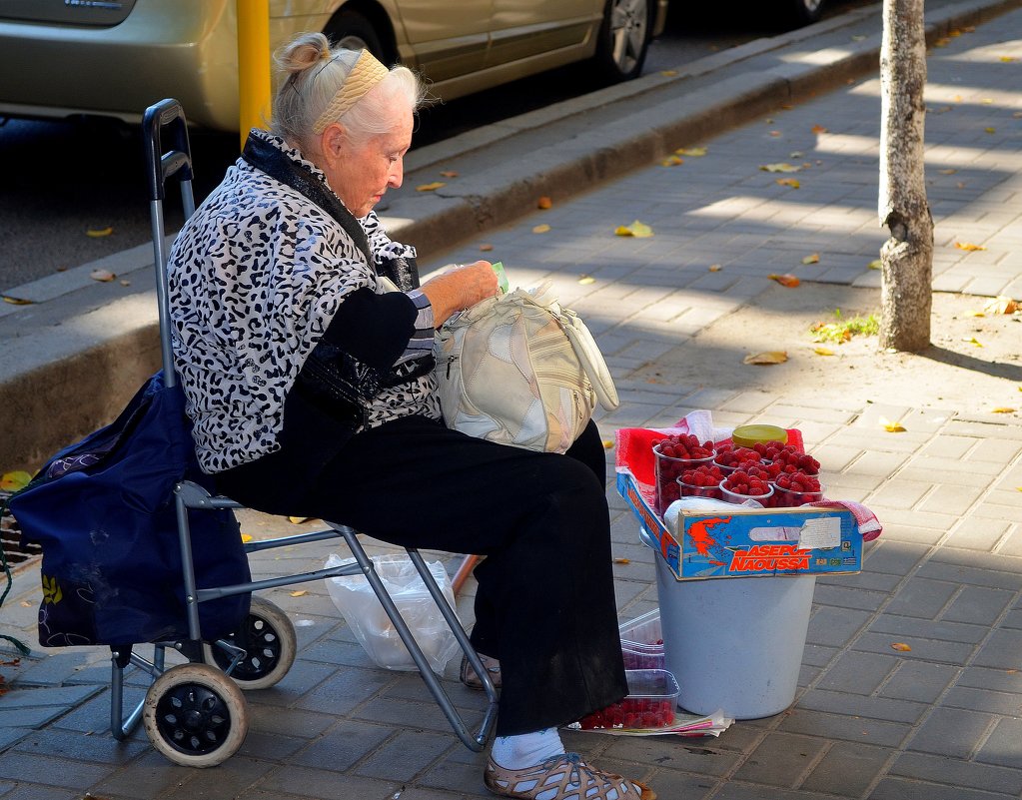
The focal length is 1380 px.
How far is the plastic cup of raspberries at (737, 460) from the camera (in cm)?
300.0
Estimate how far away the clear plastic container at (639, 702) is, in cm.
297.3
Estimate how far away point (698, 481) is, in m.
2.900
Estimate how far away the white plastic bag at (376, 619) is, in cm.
333.2
